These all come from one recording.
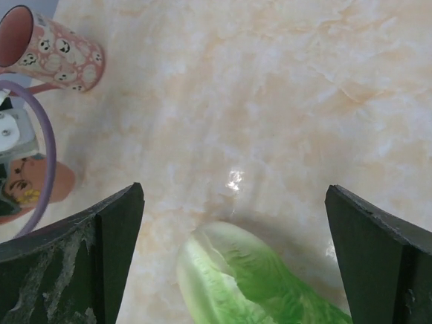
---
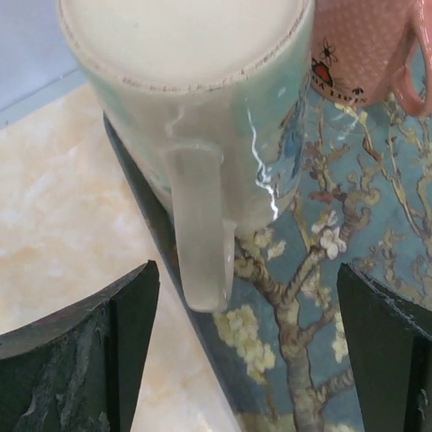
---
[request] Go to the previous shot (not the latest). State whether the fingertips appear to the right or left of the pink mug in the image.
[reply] right
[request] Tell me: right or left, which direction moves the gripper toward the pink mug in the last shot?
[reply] right
